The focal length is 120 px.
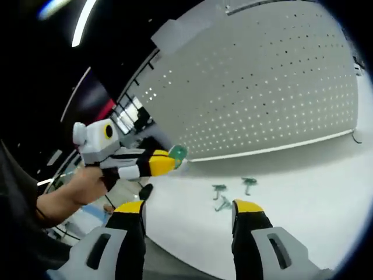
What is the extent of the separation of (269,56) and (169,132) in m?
0.412

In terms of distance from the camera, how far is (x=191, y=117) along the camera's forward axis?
0.376m

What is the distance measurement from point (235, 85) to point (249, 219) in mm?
274

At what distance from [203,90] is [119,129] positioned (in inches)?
222.22

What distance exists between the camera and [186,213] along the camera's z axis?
0.331 m

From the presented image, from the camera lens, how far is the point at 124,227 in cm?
6.1

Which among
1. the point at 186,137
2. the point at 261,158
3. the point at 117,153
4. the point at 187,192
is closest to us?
the point at 117,153

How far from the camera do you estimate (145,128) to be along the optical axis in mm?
2770

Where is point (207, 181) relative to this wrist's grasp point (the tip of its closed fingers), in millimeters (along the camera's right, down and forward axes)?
(52, 68, 264)

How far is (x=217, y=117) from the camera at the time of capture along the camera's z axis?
0.337 m

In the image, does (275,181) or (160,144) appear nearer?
(275,181)

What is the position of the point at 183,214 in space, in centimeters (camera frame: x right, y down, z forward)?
(-1.7, 21.4, 33.6)

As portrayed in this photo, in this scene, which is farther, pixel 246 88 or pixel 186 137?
pixel 186 137

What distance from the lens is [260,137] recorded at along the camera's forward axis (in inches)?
12.24

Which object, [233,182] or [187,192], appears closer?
[233,182]

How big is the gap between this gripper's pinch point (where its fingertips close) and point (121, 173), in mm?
116

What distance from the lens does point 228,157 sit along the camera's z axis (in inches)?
16.58

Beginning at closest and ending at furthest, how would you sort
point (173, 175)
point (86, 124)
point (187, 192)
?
1. point (187, 192)
2. point (173, 175)
3. point (86, 124)

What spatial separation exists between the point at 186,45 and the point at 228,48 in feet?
0.330

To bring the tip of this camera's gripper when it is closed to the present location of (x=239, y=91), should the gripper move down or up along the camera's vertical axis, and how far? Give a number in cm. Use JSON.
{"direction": "up", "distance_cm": 18.1}

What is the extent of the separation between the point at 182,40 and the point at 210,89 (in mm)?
2720

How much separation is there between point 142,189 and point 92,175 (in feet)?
1.339

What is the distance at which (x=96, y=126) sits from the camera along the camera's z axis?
155mm

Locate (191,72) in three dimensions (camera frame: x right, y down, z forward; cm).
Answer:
(0.7, -18.1, 27.3)

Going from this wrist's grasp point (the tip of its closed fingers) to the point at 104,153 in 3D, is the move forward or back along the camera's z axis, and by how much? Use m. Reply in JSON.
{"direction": "forward", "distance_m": 0.041}

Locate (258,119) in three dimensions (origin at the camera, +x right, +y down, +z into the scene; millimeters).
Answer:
(181, -64, 281)

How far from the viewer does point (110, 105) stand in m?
0.575
